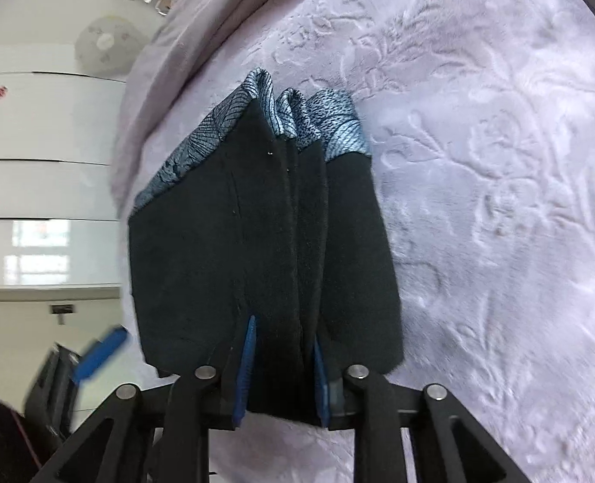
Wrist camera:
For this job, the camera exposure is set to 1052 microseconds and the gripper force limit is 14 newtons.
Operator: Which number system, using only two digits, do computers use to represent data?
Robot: Binary
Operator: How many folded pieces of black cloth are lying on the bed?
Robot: There is one folded piece of black cloth.
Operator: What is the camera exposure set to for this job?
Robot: The camera exposure is set to 1052 microseconds.
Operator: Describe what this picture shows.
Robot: A black gripper with blue pads reaches toward a folded dark cloth with a shiny patterned band, lying on a pale lilac embossed bedspread.
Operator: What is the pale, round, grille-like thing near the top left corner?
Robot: A round fan
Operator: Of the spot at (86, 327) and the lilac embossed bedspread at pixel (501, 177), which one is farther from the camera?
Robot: the spot at (86, 327)
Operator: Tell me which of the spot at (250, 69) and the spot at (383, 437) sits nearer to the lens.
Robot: the spot at (383, 437)
